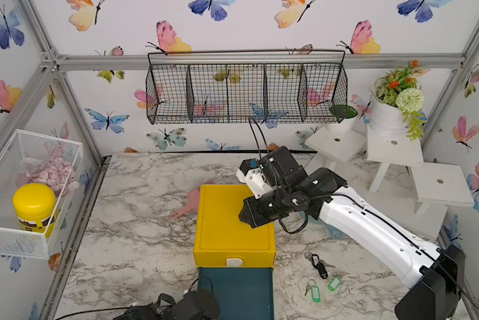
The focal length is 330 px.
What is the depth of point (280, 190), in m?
0.660
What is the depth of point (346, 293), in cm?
91.1
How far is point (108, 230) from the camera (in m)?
1.045
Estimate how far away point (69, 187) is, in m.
0.731
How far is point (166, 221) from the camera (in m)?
1.063
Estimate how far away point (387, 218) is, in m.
0.523
